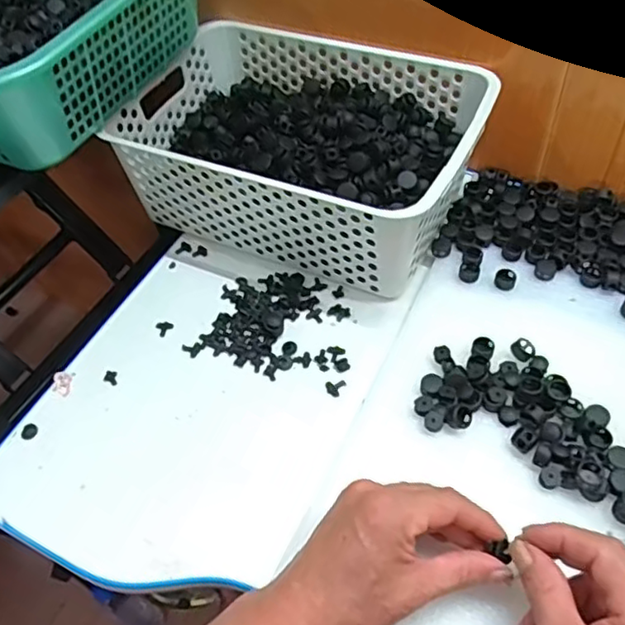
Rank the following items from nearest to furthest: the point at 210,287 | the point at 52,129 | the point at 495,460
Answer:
the point at 495,460
the point at 52,129
the point at 210,287

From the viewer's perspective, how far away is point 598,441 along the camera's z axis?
0.436 metres

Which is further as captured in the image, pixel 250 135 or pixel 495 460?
pixel 250 135

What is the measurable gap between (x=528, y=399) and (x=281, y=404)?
0.600ft

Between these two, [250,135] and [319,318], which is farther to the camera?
[250,135]

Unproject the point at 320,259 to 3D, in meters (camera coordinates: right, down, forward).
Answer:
(0.007, -0.046, 0.545)

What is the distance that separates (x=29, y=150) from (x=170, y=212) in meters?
0.140

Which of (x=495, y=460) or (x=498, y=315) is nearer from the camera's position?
(x=495, y=460)

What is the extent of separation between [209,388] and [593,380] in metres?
0.293

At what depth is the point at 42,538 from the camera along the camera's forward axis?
445 mm

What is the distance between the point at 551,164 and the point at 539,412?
0.268m

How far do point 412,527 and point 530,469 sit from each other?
0.413 ft

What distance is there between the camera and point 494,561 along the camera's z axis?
36.6 cm

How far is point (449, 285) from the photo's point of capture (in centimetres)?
53.9

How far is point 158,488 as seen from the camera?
46.0 centimetres

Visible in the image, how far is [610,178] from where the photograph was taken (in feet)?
1.900

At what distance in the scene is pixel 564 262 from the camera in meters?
0.536

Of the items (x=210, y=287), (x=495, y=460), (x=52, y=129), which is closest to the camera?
(x=495, y=460)

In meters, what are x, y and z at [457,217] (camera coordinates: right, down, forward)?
(0.131, -0.086, 0.577)

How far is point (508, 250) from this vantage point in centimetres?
55.1

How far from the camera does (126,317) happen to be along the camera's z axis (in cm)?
55.6

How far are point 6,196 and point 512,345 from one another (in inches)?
17.03

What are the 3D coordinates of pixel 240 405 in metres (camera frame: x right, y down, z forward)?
(-0.056, 0.072, 0.497)
